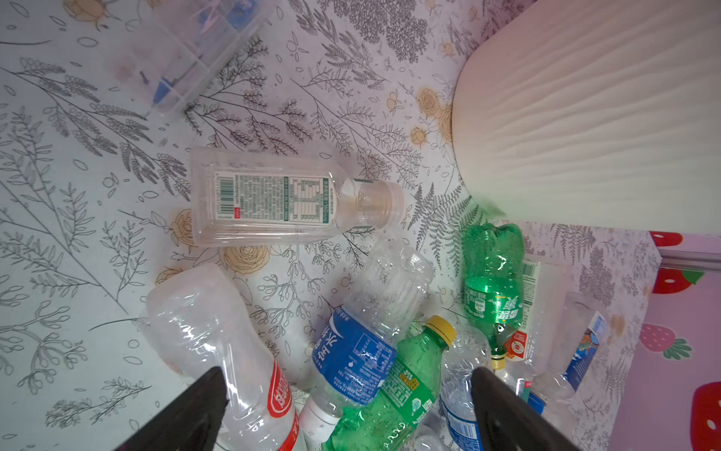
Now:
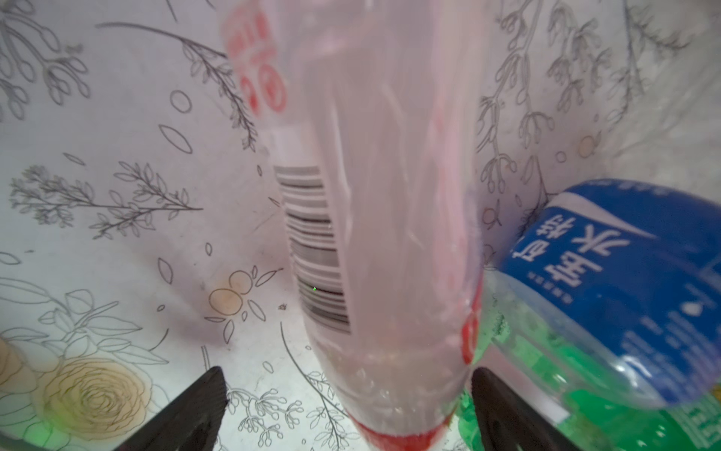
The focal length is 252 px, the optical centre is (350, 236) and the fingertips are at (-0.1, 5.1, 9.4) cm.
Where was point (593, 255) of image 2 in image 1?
[328, 346]
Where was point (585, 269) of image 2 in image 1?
[326, 352]
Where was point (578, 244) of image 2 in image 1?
[326, 341]
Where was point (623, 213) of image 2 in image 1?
[336, 327]
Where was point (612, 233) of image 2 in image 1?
[334, 336]
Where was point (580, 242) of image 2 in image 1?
[327, 340]
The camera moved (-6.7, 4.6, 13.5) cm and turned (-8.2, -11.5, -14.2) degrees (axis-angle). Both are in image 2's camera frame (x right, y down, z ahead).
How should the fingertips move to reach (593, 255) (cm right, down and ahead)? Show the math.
Match in image 1: (328, 346)
Lens distortion: small
With the camera's turn undone = (328, 346) rotated by (8.2, 11.5, 14.2) degrees = (358, 303)
Parallax in x = 358 - 593 = -235 px
Pixels from centre = 358 - 350 = 8 px
Depth = (focal length · move right - pixels from centre · move ahead) / parallax = (252 · (-6.7) - 8 · 13.5) / (-235) = (-1688.4 - 108) / (-235) = -1796.4 / (-235) = 7.6 cm
Right of the camera = (x - centre x) · depth / focal length = (593 - 350) · 7.6 / 252 = 7.3 cm
Down from the camera = (y - centre y) · depth / focal length = (255 - 236) · 7.6 / 252 = 0.6 cm
From the fingertips = (right, down, depth) - fingertips = (7.3, 0.6, 7.6) - (-0.1, 5.1, 9.4) = (7.4, -4.5, -1.8) cm
Between the fingers? no
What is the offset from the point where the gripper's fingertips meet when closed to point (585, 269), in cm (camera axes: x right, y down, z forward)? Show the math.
Match in image 1: (326, 352)
Lens distortion: small
With the camera's turn undone = (326, 352) rotated by (8.2, 11.5, 14.2) degrees = (354, 308)
Parallax in x = 354 - 585 = -231 px
Pixels from centre = 354 - 350 = 4 px
Depth = (focal length · move right - pixels from centre · move ahead) / parallax = (252 · (-6.7) - 4 · 13.5) / (-231) = (-1688.4 - 54) / (-231) = -1742.4 / (-231) = 7.5 cm
Right of the camera = (x - centre x) · depth / focal length = (585 - 350) · 7.5 / 252 = 7.0 cm
Down from the camera = (y - centre y) · depth / focal length = (269 - 236) · 7.5 / 252 = 1.0 cm
From the fingertips = (right, down, depth) - fingertips = (7.0, 1.0, 7.5) - (-0.1, 5.1, 9.4) = (7.1, -4.1, -1.9) cm
Between the fingers? no
